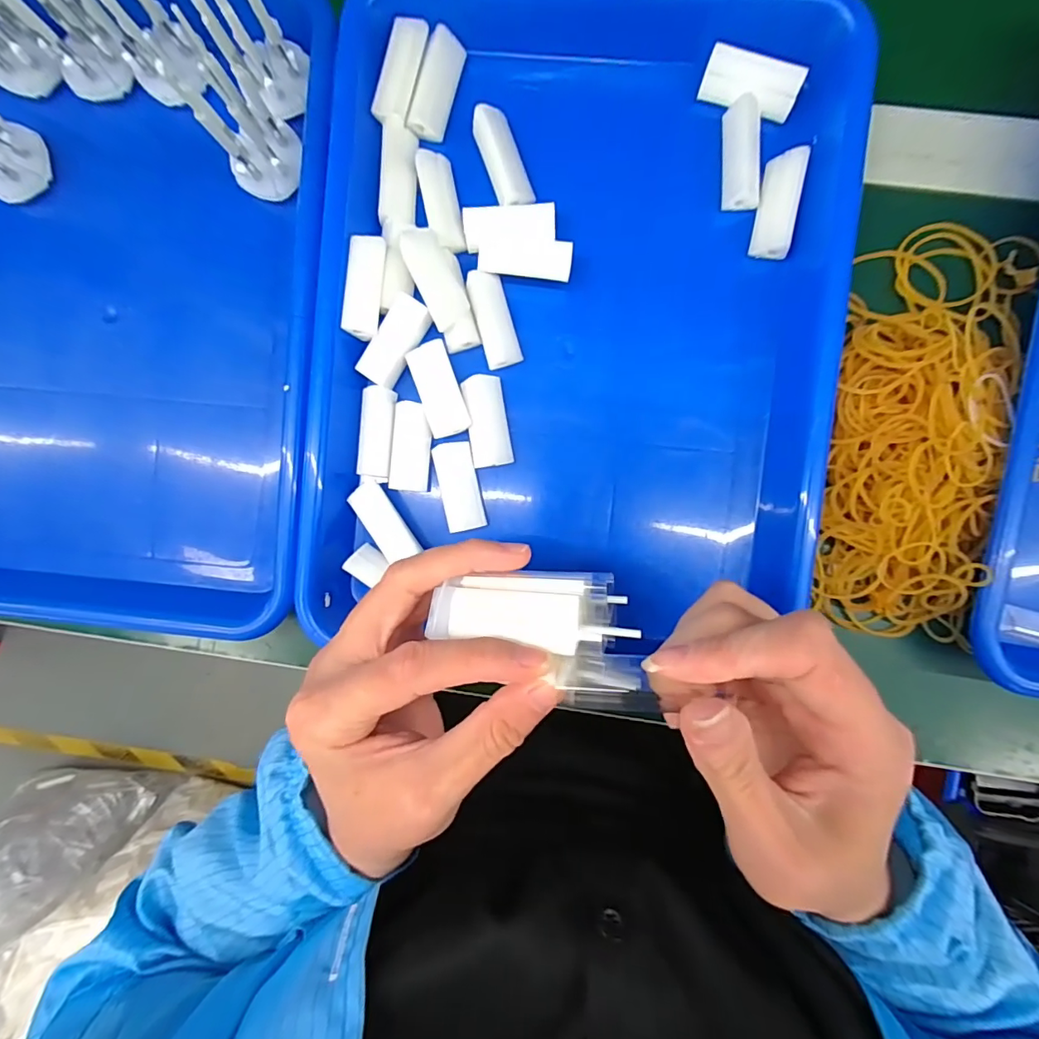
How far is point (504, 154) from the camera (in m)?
0.24
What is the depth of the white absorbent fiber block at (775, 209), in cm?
23.9
